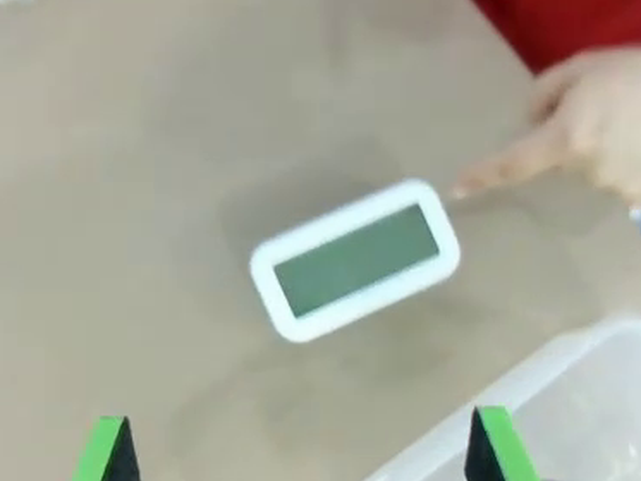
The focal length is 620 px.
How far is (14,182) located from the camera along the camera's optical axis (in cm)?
44.6

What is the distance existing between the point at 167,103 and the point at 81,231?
11.6cm

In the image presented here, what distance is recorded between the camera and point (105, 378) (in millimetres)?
441

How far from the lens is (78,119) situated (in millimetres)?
454

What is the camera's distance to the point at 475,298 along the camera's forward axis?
467 mm

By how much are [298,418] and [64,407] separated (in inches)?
7.01

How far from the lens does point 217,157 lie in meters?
0.460

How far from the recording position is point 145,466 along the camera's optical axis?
43.9 centimetres

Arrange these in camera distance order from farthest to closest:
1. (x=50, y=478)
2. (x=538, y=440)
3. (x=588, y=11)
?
(x=588, y=11), (x=538, y=440), (x=50, y=478)

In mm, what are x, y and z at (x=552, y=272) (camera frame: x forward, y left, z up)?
(474, -184, -25)

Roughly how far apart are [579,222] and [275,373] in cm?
26.9

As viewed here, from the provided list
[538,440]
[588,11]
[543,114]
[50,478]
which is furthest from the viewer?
[588,11]

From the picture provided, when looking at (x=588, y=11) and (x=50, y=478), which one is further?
(x=588, y=11)

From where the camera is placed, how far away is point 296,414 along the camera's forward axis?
17.74 inches

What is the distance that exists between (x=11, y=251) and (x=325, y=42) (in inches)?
11.55

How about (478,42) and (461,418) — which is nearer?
(461,418)

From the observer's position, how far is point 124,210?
1.482ft

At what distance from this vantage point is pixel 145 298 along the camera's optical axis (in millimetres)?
448

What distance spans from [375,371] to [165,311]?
6.34 inches

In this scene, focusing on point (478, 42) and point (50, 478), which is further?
point (478, 42)

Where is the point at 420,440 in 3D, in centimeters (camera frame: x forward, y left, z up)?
(45.1, -7.6, -15.0)

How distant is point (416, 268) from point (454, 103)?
5.70 inches

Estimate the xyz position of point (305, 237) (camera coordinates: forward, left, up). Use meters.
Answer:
(0.414, 0.010, 0.002)
